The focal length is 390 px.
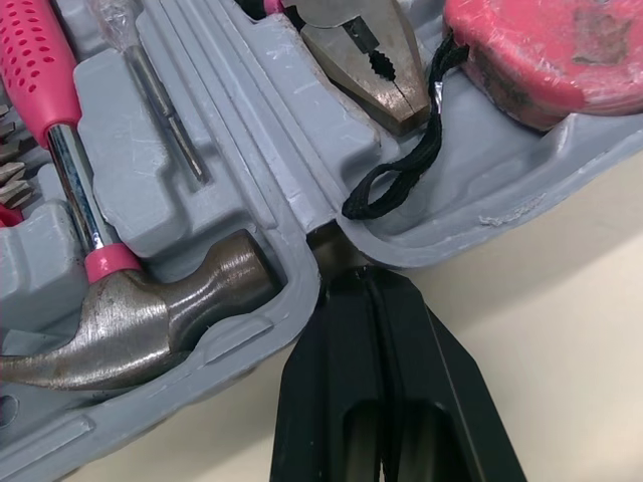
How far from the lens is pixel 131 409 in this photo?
0.277 ft

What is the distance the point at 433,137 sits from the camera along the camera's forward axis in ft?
0.346

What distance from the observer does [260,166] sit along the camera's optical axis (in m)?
0.101

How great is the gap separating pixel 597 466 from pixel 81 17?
19.3 cm

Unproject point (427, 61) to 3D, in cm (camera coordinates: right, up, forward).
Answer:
(2.9, 5.2, 11.4)

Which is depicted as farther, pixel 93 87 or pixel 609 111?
pixel 93 87

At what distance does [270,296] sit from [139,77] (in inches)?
3.26

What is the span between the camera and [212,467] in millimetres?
95

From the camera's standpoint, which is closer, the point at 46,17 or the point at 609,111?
the point at 609,111

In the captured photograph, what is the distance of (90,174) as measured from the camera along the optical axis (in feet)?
0.367

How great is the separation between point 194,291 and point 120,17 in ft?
0.322

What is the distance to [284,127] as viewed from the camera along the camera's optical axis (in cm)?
10.4

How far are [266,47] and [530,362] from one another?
0.108 m

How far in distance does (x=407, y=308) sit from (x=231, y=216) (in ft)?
0.174

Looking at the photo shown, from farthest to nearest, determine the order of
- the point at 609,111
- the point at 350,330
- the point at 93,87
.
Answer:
the point at 93,87
the point at 609,111
the point at 350,330

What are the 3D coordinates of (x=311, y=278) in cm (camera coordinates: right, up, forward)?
(-0.3, -0.8, 8.9)

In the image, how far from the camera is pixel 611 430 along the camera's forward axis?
86mm

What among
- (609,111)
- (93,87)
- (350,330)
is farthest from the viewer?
(93,87)

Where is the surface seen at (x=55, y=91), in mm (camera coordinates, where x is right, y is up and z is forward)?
(-81, 45, 117)

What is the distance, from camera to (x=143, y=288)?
9.6cm

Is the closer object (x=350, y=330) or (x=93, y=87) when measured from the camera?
(x=350, y=330)

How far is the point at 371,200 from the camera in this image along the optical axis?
0.321 feet

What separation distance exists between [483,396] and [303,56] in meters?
0.096
